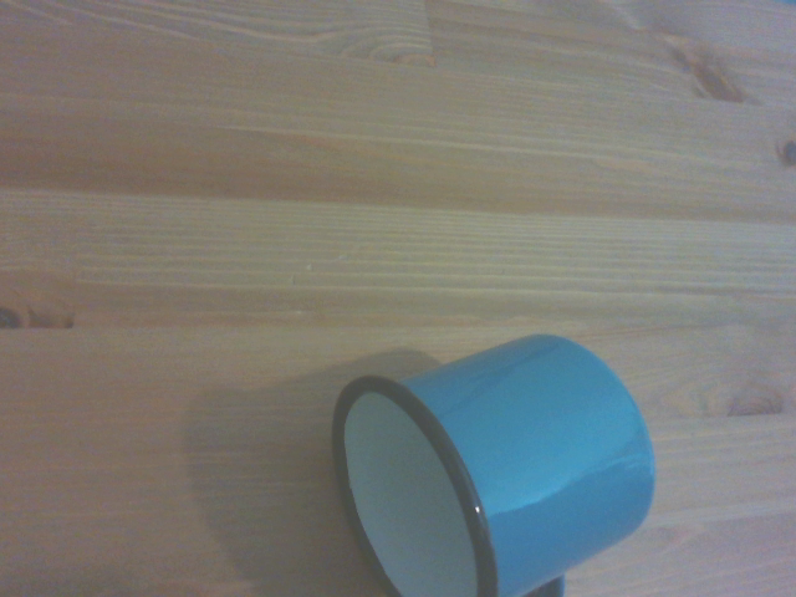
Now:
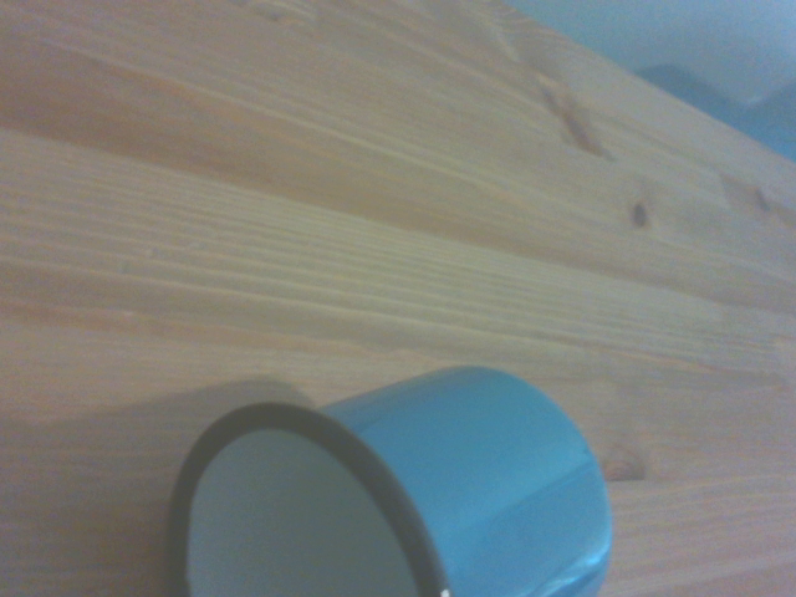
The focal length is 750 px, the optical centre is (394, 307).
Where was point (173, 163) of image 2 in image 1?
[323, 197]
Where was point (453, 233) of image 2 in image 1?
[569, 208]
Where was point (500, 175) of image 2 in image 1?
[621, 146]
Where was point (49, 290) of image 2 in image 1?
[244, 303]
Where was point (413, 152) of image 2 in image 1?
[528, 143]
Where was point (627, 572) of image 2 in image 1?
[757, 495]
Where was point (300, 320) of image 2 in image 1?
[428, 302]
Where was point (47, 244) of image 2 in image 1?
[241, 272]
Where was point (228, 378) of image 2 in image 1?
[373, 353]
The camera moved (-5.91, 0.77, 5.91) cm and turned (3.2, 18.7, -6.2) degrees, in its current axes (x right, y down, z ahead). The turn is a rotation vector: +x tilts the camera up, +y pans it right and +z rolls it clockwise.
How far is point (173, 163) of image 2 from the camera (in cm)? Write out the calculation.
Same point in image 1: (323, 197)
Lens distortion: small
With the camera's turn undone = (323, 197) rotated by (-3.2, -18.7, 6.2) degrees = (72, 210)
Disparity in x = 72 - 173 = -101 px
Pixels from centre = 72 - 394 = -322 px
Depth = (focal length × move right - pixels from centre × move ahead) / disparity = (750 × (-5.91) - (-322) × 5.91) / (-101) = (-4432.5 - (-1903.02)) / (-101) = -2529.48 / (-101) = 25.0 cm
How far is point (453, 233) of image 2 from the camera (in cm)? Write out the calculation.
Same point in image 1: (569, 208)
Lens distortion: small
With the camera's turn undone = (569, 208) rotated by (-3.2, -18.7, 6.2) degrees = (328, 258)
Disparity in x = 328 - 453 = -125 px
Pixels from centre = 328 - 394 = -66 px
Depth = (focal length × move right - pixels from centre × move ahead) / disparity = (750 × (-5.91) - (-66) × 5.91) / (-125) = (-4432.5 - (-390.06)) / (-125) = -4042.44 / (-125) = 32.3 cm
